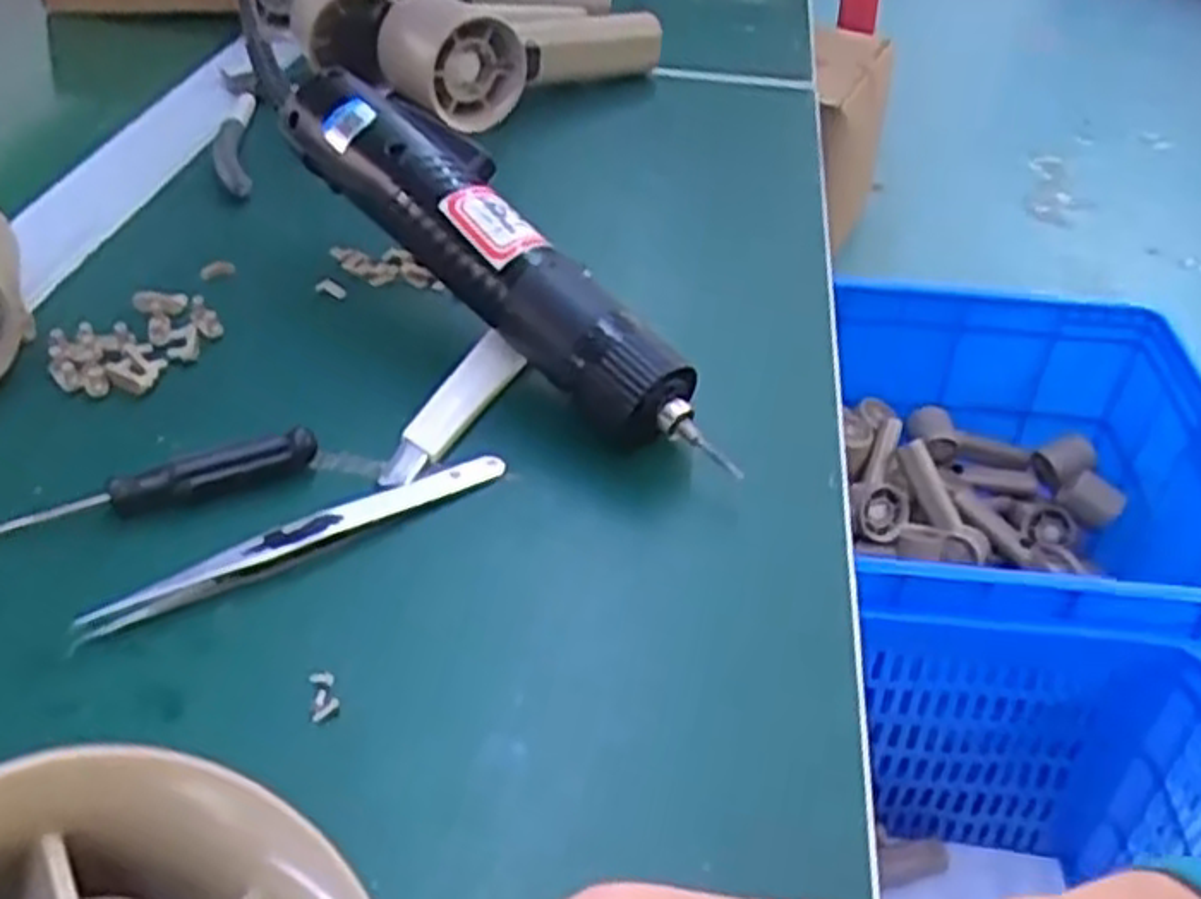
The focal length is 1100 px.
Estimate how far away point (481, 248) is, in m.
0.373
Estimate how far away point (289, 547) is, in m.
0.314
